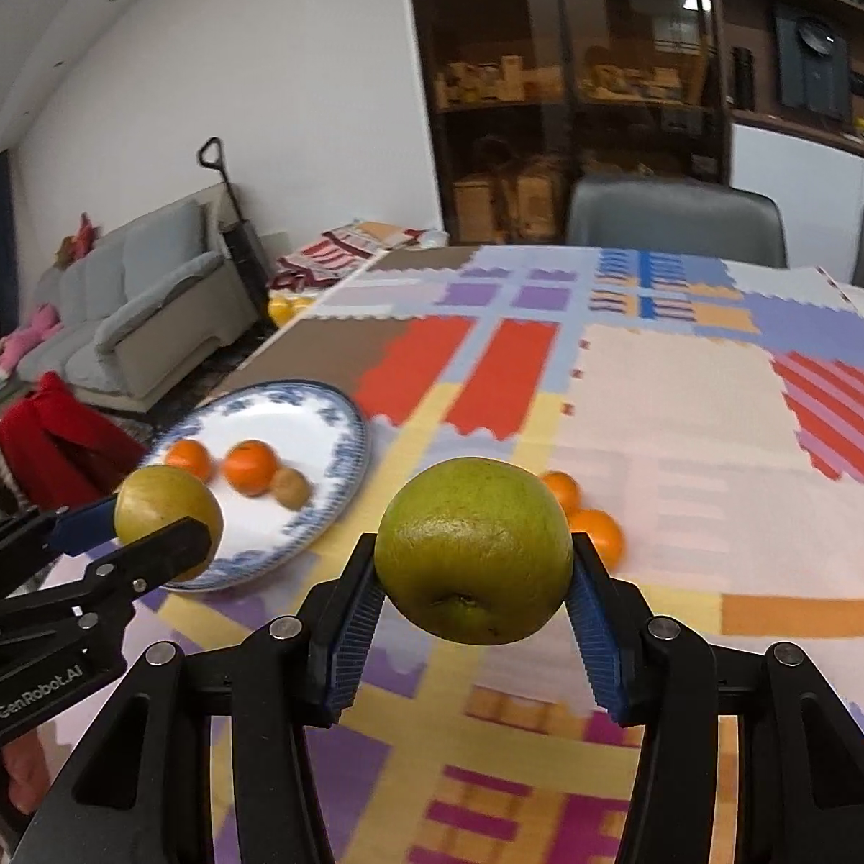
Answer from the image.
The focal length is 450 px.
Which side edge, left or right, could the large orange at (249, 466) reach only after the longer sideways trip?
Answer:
right
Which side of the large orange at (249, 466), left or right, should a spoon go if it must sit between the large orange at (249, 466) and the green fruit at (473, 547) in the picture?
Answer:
right
